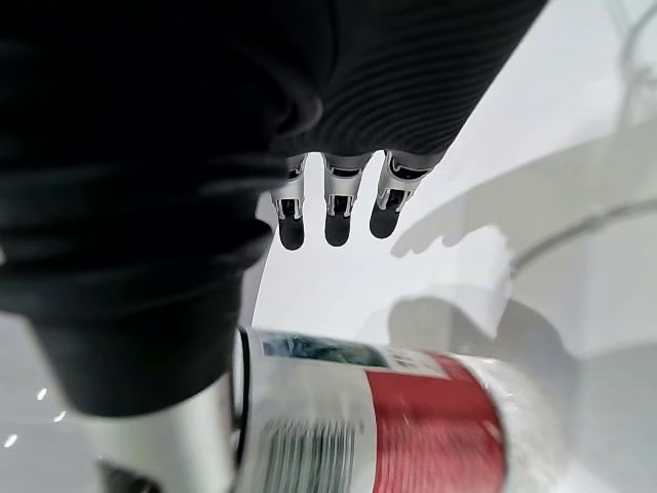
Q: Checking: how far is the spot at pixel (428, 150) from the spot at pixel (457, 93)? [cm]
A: 2.1
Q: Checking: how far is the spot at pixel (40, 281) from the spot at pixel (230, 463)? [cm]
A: 5.8
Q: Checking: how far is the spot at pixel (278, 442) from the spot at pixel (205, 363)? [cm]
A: 2.8
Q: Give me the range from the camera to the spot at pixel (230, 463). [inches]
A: 3.0
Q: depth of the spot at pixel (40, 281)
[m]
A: 0.046
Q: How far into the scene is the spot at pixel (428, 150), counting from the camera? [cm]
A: 8.5
